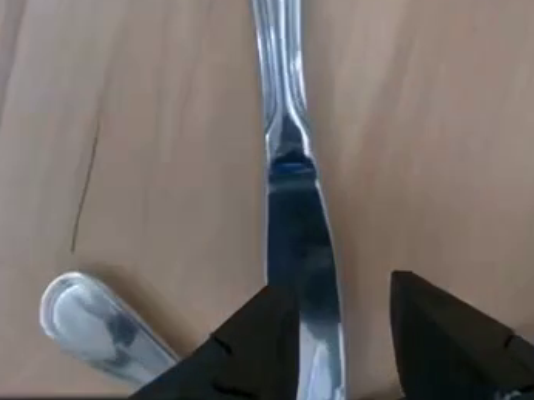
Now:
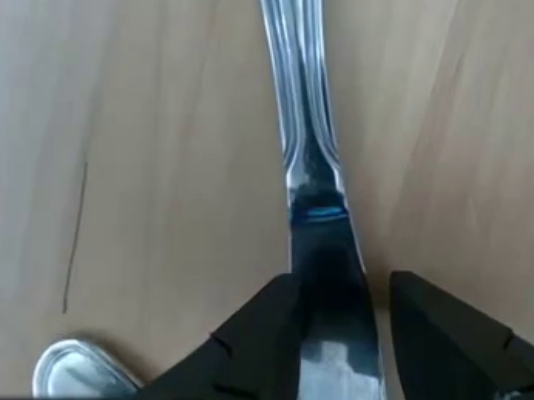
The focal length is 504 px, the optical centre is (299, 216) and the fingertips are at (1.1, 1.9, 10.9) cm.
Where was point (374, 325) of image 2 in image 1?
[333, 268]
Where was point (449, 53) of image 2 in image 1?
[401, 42]
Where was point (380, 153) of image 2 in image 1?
[343, 123]
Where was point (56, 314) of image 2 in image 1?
[65, 253]
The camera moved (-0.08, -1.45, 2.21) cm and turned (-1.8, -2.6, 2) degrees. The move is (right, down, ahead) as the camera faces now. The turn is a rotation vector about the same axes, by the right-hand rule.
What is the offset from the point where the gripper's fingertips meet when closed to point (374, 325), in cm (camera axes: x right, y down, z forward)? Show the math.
Same point in image 1: (333, 268)
Lens distortion: small
Corrected for the turn = (333, 268) rotated by (1.8, 2.6, -2) degrees = (357, 251)
Disparity in y = 251 - 325 = -74 px
Pixels from centre = 251 - 216 = 35 px
Depth = (focal length × move down - pixels from centre × move ahead) / disparity = (504 × (-1.45) - 35 × 2.21) / (-74) = (-730.8 - 77.35) / (-74) = -808.15 / (-74) = 10.9 cm
Right of the camera = (x - centre x) × depth / focal length = (374 - 299) × 10.9 / 504 = 1.6 cm
Down from the camera = (y - centre y) × depth / focal length = (325 - 216) × 10.9 / 504 = 2.4 cm
From the fingertips = (right, down, depth) - fingertips = (1.6, 2.4, 10.9) - (1.1, 1.9, 10.9) = (0.5, 0.5, 0.0) cm
Between the fingers? yes
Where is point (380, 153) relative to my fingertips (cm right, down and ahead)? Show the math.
Same point in image 1: (343, 123)
Lens distortion: small
Corrected for the turn = (343, 123) rotated by (1.8, 2.6, -2) degrees = (363, 104)
Disparity in y = 104 - 153 = -49 px
Pixels from centre = 104 - 216 = -112 px
Depth = (focal length × move down - pixels from centre × move ahead) / disparity = (504 × (-1.45) - (-112) × 2.21) / (-49) = (-730.8 - (-247.52)) / (-49) = -483.28 / (-49) = 9.9 cm
Right of the camera = (x - centre x) × depth / focal length = (380 - 299) × 9.9 / 504 = 1.6 cm
Down from the camera = (y - centre y) × depth / focal length = (153 - 216) × 9.9 / 504 = -1.2 cm
From the fingertips = (right, down, depth) - fingertips = (1.6, -1.2, 9.9) - (1.1, 1.9, 10.9) = (0.5, -3.1, -1.0) cm
Between the fingers? no
